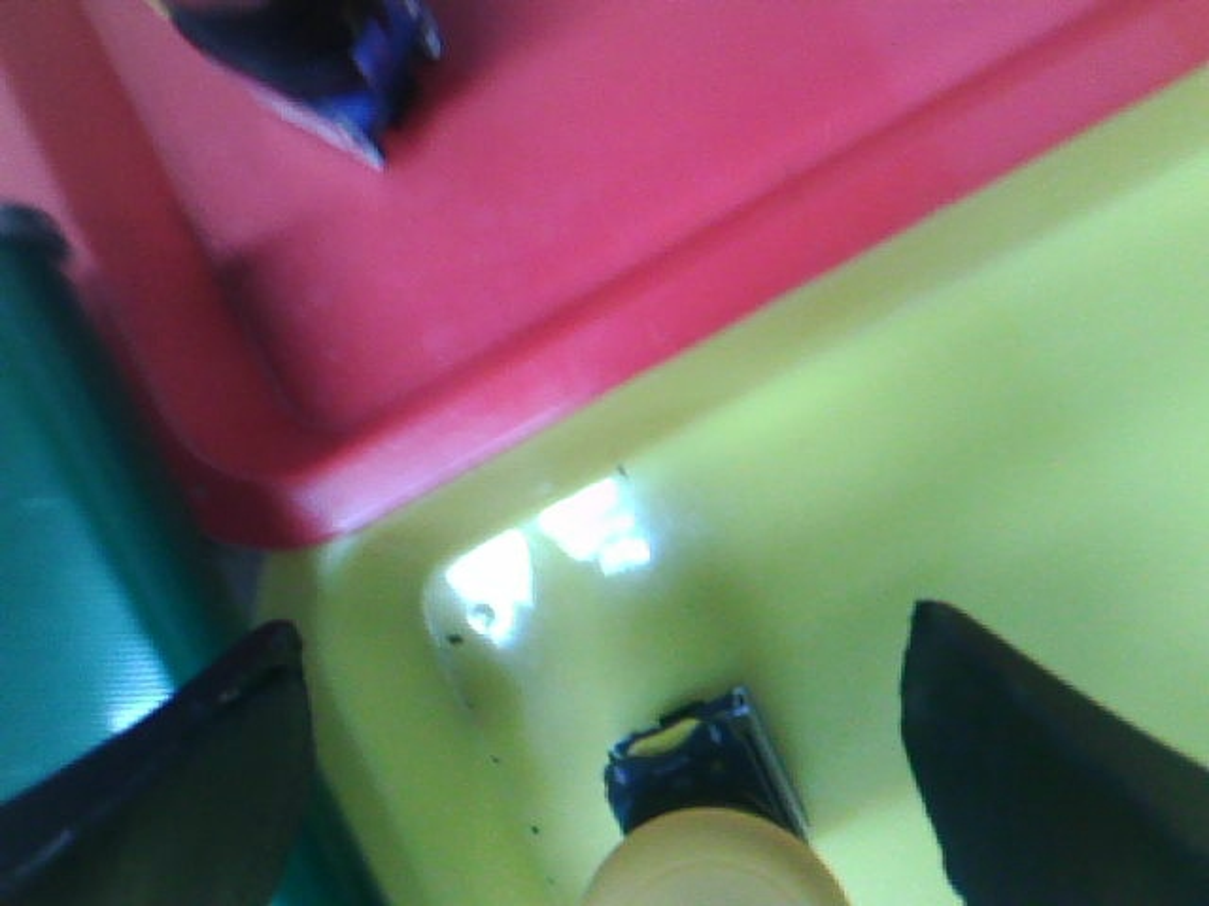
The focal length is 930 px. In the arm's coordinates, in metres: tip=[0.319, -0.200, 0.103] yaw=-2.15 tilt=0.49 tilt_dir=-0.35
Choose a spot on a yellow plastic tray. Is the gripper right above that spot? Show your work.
Yellow plastic tray: at (968, 419)
Spot straight below the gripper: (667, 622)
Error right in the picture ≈ 0.064 m
Error up in the picture ≈ 0.042 m
Picture right, in the arm's axes = (cos(yaw), sin(yaw)) = (cos(-2.15), sin(-2.15)) = (-0.547, -0.837)
Picture up, in the arm's axes = (-sin(yaw), cos(yaw)) = (0.837, -0.547)
Move = error right · picture right + error up · picture up = 0.064 · (-0.547, -0.837) + 0.042 · (0.837, -0.547) = (0.000, -0.077) m
New position = tip + move = (0.319, -0.200) + (0.000, -0.077) = (0.319, -0.277) m
Distance to move = √(0.000² + (-0.077)²) = 0.077 m
Lined up (within 0.02 m)? 0.077 ≥ 0.02, so no
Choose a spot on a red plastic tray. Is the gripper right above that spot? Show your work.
Red plastic tray: at (618, 170)
Spot straight below the gripper: (667, 622)
Error right in the picture ≈ -0.008 m
Error up in the picture ≈ 0.100 m
Picture right, in the arm's axes = (cos(yaw), sin(yaw)) = (cos(-2.15), sin(-2.15)) = (-0.547, -0.837)
Picture up, in the arm's axes = (-sin(yaw), cos(yaw)) = (0.837, -0.547)
Move = error right · picture right + error up · picture up = -0.008 · (-0.547, -0.837) + 0.100 · (0.837, -0.547) = (0.088, -0.048) m
New position = tip + move = (0.319, -0.200) + (0.088, -0.048) = (0.407, -0.248) m
Distance to move = √(0.088² + (-0.048)²) = 0.100 m
Lined up (within 0.02 m)? 0.100 ≥ 0.02, so no
